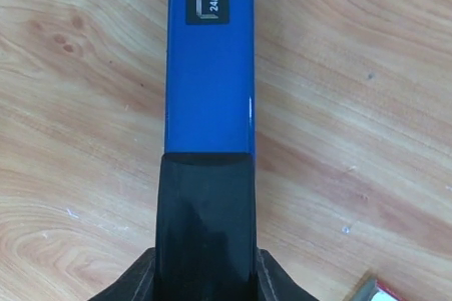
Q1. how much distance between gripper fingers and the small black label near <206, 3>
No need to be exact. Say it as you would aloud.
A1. Eighty-three millimetres

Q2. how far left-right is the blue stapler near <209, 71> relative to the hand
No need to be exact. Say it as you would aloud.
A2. Eight millimetres right

